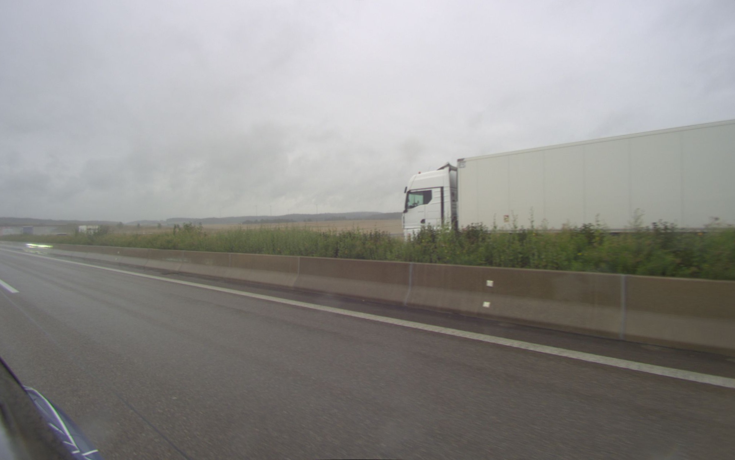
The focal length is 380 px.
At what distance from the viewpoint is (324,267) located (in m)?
9.17

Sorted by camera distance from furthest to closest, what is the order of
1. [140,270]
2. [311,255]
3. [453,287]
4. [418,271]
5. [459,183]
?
[140,270]
[459,183]
[311,255]
[418,271]
[453,287]

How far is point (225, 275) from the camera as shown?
476 inches

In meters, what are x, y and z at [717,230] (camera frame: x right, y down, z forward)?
(9.50, 0.05, 10.20)

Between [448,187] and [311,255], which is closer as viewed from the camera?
[311,255]

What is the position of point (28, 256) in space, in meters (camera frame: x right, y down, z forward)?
(-27.96, 2.28, 32.00)

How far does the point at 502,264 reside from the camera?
261 inches

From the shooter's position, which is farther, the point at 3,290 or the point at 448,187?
the point at 448,187

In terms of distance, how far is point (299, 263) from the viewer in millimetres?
9803

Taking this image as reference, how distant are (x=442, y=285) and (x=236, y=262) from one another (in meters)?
7.24

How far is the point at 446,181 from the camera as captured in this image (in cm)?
1570

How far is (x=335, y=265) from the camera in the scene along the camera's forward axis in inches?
356

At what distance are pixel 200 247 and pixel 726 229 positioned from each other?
636 inches

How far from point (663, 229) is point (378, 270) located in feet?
28.9

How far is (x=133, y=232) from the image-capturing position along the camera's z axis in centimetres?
2224

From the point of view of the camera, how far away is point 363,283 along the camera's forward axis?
327 inches

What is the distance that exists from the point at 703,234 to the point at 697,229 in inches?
6.9

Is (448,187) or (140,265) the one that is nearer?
(448,187)

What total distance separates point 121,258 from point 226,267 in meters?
10.5

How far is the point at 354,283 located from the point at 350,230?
75.1 inches

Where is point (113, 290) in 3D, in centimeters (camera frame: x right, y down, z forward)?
(-686, 166, 1056)

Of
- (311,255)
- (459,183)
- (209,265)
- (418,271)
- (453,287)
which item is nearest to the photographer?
(453,287)

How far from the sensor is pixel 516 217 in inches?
537
